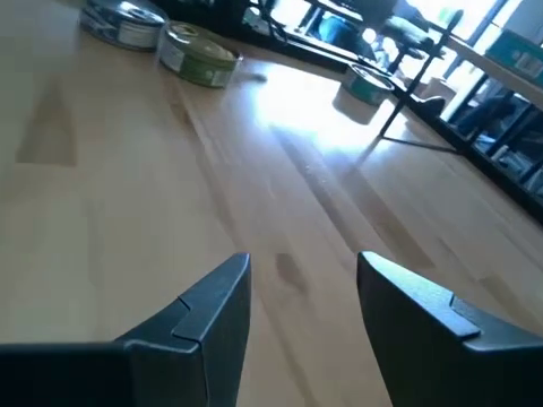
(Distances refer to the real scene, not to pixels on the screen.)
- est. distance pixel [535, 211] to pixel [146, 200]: 21.7 in.
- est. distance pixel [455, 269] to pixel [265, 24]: 19.2 in.
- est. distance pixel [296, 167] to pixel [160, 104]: 5.3 in.
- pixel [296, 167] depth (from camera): 13.4 in.
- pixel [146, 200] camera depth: 9.0 in.
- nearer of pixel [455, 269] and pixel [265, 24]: Pixel [455, 269].
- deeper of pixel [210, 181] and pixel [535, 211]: Pixel [535, 211].
